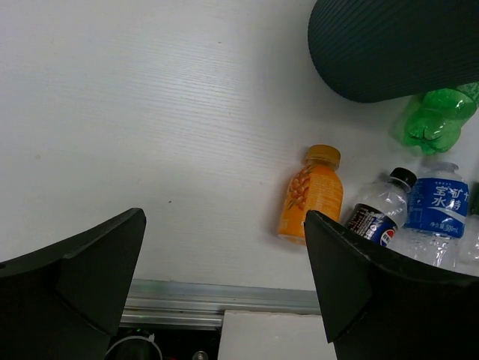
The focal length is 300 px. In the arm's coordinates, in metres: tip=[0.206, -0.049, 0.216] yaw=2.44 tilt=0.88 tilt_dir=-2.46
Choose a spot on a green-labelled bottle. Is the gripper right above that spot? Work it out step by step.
Green-labelled bottle: pixel (432, 127)
Going straight down, the gripper lands at: (191, 192)
Error right in the picture ≈ 0.297 m
Error up in the picture ≈ 0.082 m
Picture right, in the arm's axes = (cos(yaw), sin(yaw)) = (cos(2.44), sin(2.44)) = (-0.764, 0.645)
Picture up, in the arm's axes = (-sin(yaw), cos(yaw)) = (-0.645, -0.764)
Move = error right × picture right + error up × picture up = 0.297 × (-0.764, 0.645) + 0.082 × (-0.645, -0.764) = (-0.280, 0.129) m
Target = tip + move = (0.206, -0.049) + (-0.280, 0.129) = (-0.074, 0.080) m
Length of the move = √((-0.280)² + 0.129²) = 0.308 m
Lined up (within 0.02 m)? 0.308 ≥ 0.02, so no
